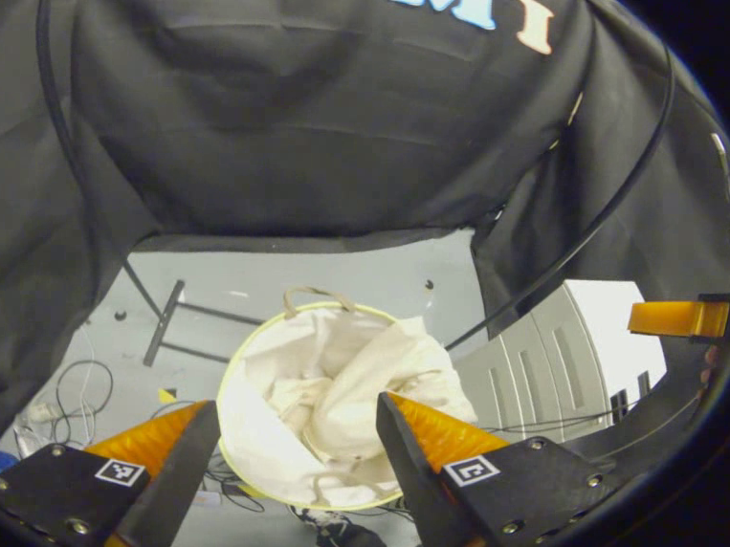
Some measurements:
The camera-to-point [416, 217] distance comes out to 4.1 ft.
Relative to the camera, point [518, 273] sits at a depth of 4.4 ft.
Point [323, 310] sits 1.8 ft from the camera.
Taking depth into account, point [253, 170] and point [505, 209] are 3.7 ft apart.
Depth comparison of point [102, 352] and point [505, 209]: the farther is point [505, 209].
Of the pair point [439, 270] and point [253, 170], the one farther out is point [439, 270].
